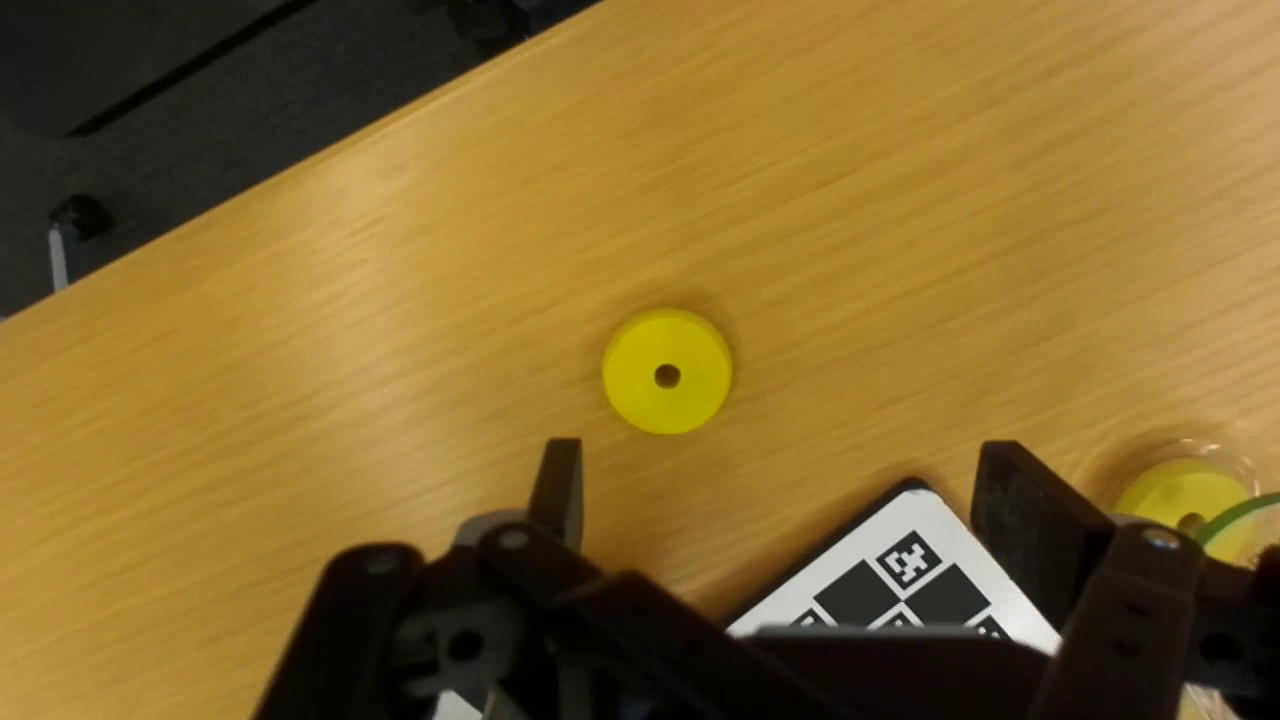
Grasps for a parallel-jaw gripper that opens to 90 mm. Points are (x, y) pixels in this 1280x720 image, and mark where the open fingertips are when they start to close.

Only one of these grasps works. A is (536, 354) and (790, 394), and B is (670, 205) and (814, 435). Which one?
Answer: A

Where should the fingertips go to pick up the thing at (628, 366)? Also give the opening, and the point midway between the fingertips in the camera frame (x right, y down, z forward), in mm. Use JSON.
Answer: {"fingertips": [[569, 365], [763, 365]], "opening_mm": 56, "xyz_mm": [7, 0, 213]}

